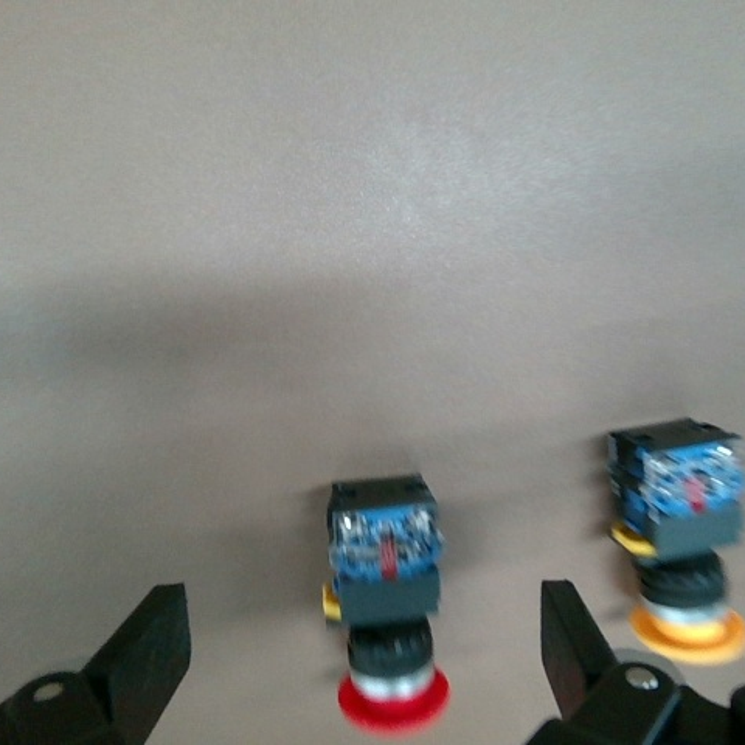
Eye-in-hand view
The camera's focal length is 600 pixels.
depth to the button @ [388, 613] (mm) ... 188
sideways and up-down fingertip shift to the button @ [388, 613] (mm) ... 6 right / 18 down
